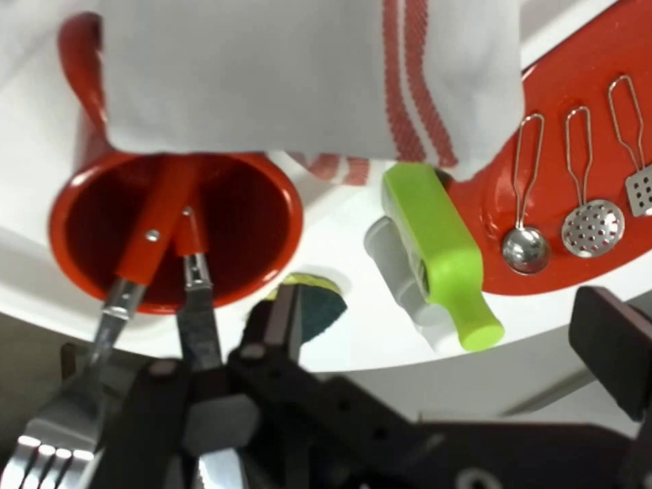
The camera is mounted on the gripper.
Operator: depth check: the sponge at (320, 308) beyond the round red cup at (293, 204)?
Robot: Yes
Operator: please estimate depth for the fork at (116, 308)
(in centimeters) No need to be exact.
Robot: 19 cm
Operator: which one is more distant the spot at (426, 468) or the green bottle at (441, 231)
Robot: The green bottle at (441, 231)
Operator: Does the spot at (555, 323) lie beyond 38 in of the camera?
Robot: No
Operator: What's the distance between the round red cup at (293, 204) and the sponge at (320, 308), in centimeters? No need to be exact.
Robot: 17 cm
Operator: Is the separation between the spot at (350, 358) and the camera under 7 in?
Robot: No
